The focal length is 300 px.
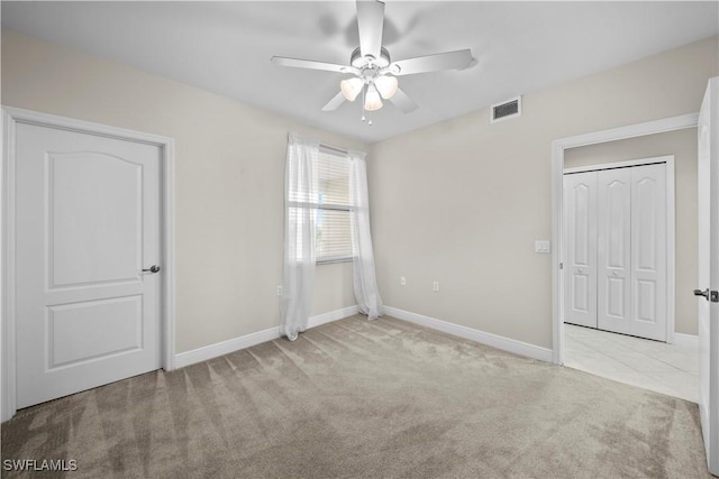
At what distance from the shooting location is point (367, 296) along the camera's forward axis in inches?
168

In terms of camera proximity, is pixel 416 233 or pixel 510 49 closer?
pixel 510 49

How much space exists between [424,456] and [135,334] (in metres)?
2.50

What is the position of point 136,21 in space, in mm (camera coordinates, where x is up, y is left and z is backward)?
(1421, 1454, -1971)

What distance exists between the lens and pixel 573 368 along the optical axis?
275 centimetres

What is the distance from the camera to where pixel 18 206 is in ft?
6.81

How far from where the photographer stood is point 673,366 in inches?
109

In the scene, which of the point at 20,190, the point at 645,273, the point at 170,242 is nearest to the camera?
the point at 20,190

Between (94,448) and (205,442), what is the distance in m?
0.62

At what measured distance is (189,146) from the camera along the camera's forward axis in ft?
9.23

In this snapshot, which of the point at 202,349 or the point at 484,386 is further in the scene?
the point at 202,349

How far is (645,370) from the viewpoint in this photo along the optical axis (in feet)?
8.89

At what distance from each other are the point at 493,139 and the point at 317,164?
209cm

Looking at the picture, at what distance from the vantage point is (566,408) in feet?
6.94

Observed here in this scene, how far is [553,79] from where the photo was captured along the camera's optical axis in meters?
2.68

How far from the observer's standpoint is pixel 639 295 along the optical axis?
352 cm

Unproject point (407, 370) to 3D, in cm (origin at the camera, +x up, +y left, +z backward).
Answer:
(-118, -43, -271)

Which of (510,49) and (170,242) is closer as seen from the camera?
(510,49)

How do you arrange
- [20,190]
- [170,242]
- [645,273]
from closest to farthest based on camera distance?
[20,190]
[170,242]
[645,273]

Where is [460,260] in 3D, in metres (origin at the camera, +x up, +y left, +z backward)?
(-0.25, -1.19, -3.57)

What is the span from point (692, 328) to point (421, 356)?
2936mm

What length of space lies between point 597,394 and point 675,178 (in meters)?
2.61

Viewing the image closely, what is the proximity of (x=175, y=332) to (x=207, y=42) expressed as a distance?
2410 millimetres
